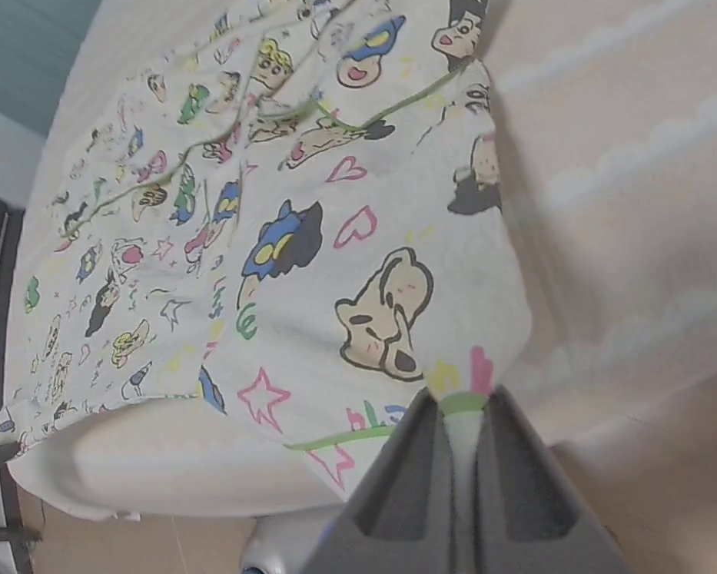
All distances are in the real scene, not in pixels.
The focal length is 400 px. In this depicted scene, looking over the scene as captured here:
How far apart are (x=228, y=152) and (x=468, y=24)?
0.200 metres

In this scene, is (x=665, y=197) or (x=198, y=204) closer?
(x=665, y=197)

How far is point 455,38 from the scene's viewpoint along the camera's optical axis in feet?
0.596

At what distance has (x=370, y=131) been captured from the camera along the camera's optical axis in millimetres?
195

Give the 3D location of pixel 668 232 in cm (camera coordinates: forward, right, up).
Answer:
(14.1, 13.5, 1.7)

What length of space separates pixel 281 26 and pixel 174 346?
0.903 ft

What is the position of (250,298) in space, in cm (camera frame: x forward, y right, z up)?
(17.4, -4.6, -0.6)

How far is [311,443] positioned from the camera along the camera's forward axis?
0.428ft

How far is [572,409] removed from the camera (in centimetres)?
16.3

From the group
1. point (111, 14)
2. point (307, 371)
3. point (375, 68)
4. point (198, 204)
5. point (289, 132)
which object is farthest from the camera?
point (111, 14)

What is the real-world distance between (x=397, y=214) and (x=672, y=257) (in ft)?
0.402

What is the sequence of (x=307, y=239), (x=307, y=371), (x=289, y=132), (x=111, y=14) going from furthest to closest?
1. (x=111, y=14)
2. (x=289, y=132)
3. (x=307, y=239)
4. (x=307, y=371)

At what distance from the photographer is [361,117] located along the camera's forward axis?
0.197 m

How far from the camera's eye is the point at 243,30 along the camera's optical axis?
0.349 metres

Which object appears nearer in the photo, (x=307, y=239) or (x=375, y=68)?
(x=307, y=239)

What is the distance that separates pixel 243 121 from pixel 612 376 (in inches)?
11.63

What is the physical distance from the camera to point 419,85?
18.7cm

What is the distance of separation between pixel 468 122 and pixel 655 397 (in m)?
0.154

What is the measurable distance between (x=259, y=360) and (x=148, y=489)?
259 mm

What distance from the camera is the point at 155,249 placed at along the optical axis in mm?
323

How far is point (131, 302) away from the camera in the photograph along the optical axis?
32.3 cm

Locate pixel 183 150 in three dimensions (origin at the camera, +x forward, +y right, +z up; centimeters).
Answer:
(33.7, -16.0, 11.2)

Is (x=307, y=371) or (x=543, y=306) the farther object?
(x=543, y=306)
